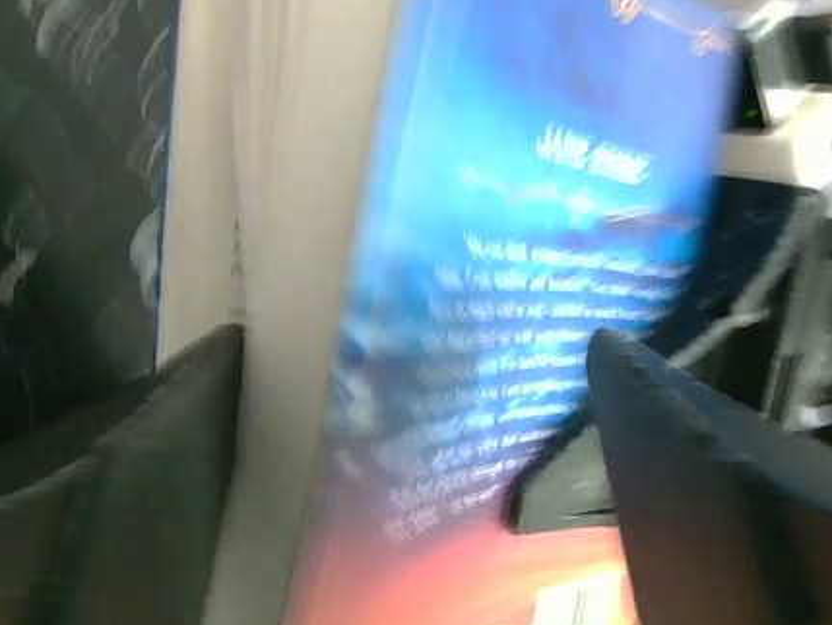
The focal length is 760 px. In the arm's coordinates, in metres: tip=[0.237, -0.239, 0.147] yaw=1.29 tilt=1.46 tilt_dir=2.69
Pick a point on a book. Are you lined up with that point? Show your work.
Book: at (452, 113)
Where the gripper would land if it went straight down: (425, 349)
Gap right in the image ≈ -0.027 m, after correcting for the viewing angle (in raw pixels, the point is right of the landing spot)
Gap up in the image ≈ 0.031 m
Image right, in the arm's axes = (cos(yaw), sin(yaw)) = (cos(1.29), sin(1.29)) = (0.277, 0.961)
Image up, in the arm's axes = (-sin(yaw), cos(yaw)) = (-0.961, 0.277)
Move = gap right · image right + gap up · image up = -0.027 · (0.277, 0.961) + 0.031 · (-0.961, 0.277) = (-0.037, -0.017) m
New position = tip + move = (0.237, -0.239) + (-0.037, -0.017) = (0.200, -0.256) m
Distance to move = √((-0.037)² + (-0.017)²) = 0.041 m
Lined up (within 0.02 m)? 0.041 ≥ 0.02, so no
